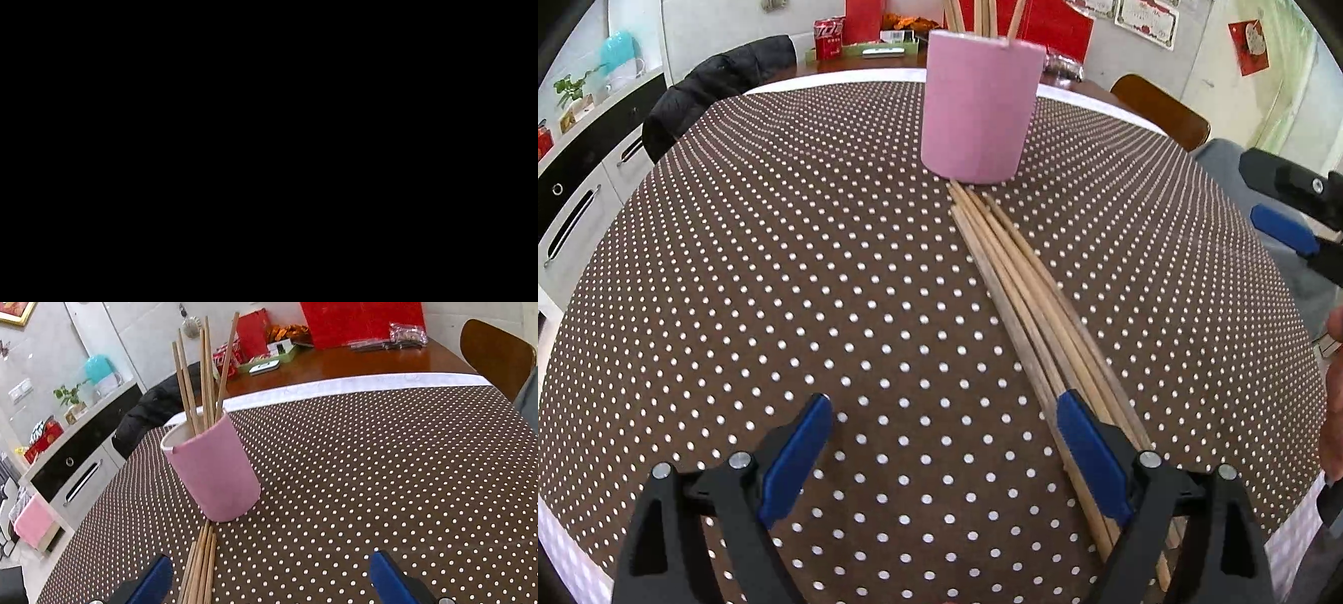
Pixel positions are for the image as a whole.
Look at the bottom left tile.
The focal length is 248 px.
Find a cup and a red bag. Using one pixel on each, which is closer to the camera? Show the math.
Cup: pixel (211, 468), depth ≈ 23.9 cm
Red bag: pixel (358, 314), depth ≈ 61.4 cm
Comparison: 23.9 < 61.4
Answer: cup
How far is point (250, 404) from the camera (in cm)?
52.2
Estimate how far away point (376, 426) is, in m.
0.32
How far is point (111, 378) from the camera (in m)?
1.18
